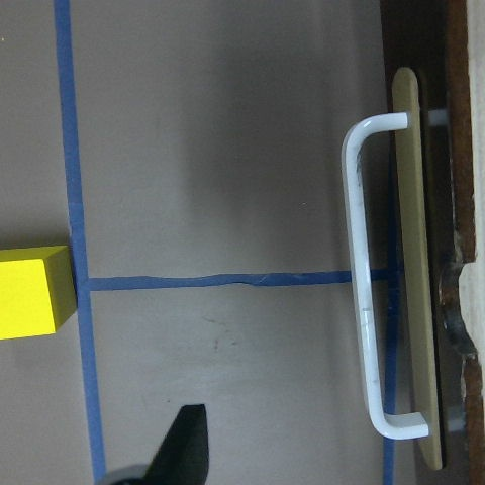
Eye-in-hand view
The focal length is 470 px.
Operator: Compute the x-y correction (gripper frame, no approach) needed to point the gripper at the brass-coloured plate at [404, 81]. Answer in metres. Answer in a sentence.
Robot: In the gripper frame, pointing the fingers straight at the brass-coloured plate at [404, 81] calls for a shift of 0.037 m right and 0.133 m up.
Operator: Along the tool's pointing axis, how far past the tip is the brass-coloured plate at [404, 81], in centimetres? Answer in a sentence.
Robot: To be level with the brass-coloured plate at [404, 81], the gripper must still advance 9.7 cm.
